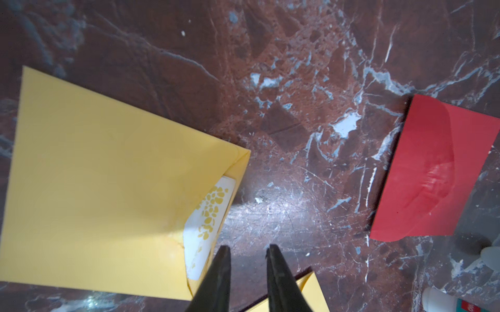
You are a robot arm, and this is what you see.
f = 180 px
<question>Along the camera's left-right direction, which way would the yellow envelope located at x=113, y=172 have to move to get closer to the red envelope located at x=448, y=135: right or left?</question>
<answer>Right.</answer>
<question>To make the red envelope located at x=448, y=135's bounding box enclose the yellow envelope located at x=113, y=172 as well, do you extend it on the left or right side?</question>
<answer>Left.</answer>
